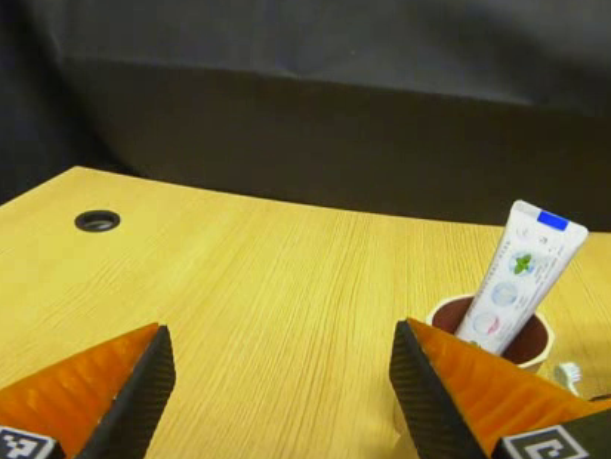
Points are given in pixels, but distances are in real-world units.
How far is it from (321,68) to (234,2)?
5.25 inches

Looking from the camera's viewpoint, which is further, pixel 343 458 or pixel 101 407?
pixel 343 458

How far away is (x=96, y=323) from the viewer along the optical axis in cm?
33.2

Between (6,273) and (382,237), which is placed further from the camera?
(382,237)

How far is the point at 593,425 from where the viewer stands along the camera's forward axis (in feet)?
0.26

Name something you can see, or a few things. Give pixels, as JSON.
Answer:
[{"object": "cup", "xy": [527, 338]}]

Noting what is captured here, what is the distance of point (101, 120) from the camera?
0.57 meters

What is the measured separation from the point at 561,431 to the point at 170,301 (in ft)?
1.09

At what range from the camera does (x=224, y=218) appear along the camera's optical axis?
0.51m

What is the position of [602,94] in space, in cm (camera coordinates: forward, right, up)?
(43.5, 33.6, 15.5)

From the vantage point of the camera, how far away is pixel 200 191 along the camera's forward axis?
0.57 metres

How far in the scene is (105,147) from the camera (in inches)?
23.59

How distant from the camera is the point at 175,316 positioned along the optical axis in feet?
1.17

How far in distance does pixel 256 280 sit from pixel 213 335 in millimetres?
84

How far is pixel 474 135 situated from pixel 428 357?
422 millimetres

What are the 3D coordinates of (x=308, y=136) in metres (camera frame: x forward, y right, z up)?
(0.528, 0.004, 0.119)

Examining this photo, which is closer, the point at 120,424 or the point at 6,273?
the point at 120,424

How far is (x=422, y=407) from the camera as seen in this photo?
11.8 centimetres
